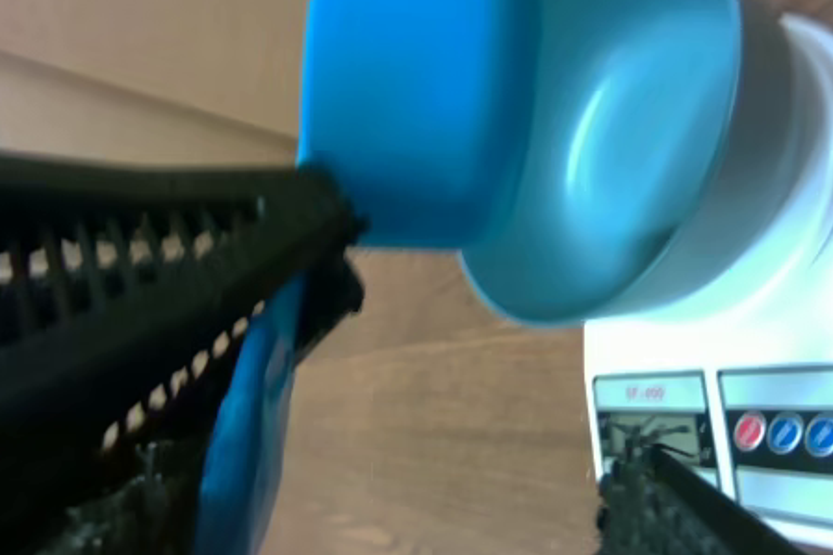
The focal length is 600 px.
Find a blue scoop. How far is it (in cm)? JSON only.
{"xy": [422, 43], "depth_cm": 10.9}
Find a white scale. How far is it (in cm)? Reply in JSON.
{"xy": [785, 364], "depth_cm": 22.5}
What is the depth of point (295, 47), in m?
0.721
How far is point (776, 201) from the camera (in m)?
0.208
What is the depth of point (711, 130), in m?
0.254
